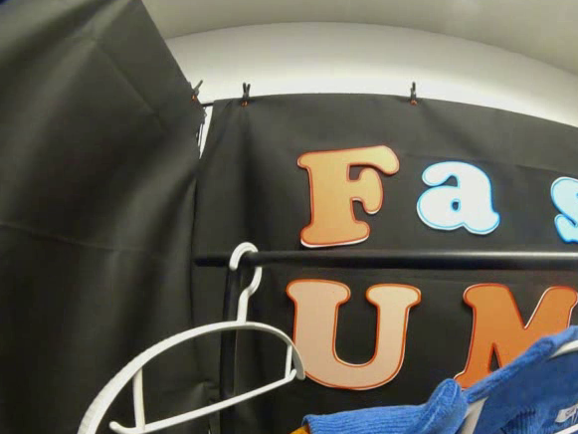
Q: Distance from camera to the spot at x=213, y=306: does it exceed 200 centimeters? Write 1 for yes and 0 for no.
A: 0
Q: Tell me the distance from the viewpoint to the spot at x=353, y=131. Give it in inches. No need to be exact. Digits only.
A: 36
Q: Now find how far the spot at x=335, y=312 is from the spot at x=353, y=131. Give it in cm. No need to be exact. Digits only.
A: 60
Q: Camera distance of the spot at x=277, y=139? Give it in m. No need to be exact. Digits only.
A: 0.97
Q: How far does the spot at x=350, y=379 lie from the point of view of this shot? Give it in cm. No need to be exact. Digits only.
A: 66
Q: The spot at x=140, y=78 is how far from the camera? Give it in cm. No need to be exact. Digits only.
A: 61
